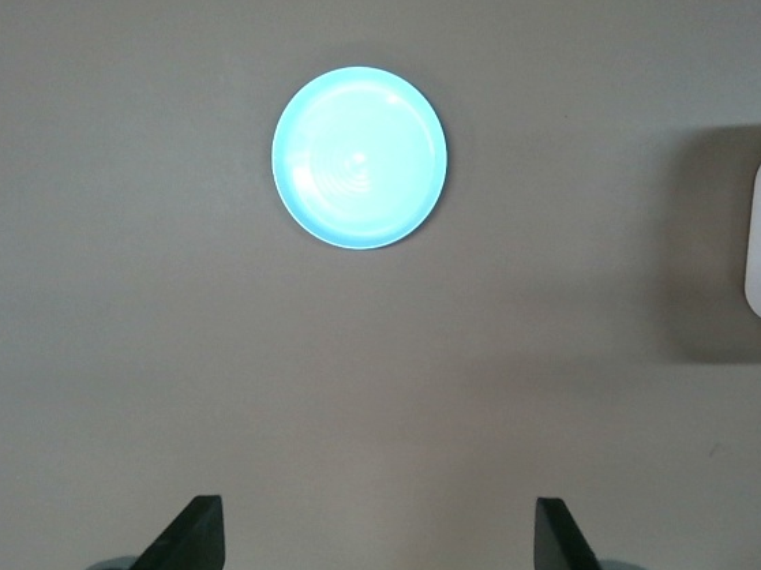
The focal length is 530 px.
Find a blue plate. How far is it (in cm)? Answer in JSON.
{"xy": [357, 147], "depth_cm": 56.2}
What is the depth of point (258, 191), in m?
0.582
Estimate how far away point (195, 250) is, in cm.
59.7
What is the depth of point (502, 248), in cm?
58.4
